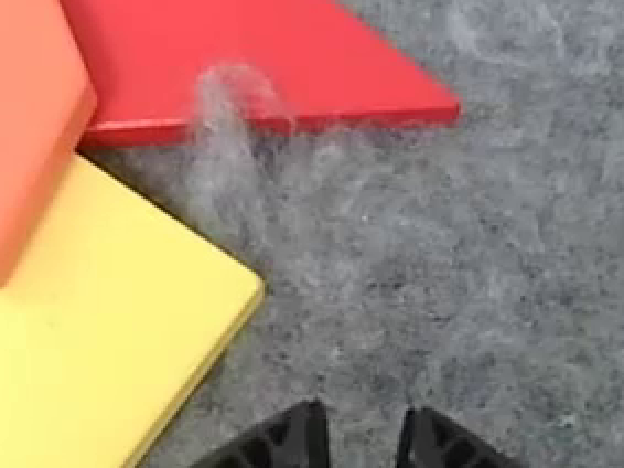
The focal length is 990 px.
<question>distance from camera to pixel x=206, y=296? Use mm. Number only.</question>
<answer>153</answer>
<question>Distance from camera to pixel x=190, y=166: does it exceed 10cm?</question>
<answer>Yep</answer>
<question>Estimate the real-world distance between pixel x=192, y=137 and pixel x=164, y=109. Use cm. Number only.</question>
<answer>0.7</answer>
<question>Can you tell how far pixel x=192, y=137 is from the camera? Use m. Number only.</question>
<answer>0.170</answer>
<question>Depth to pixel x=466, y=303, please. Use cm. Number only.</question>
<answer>16.5</answer>
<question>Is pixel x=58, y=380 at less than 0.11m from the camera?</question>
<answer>Nope</answer>
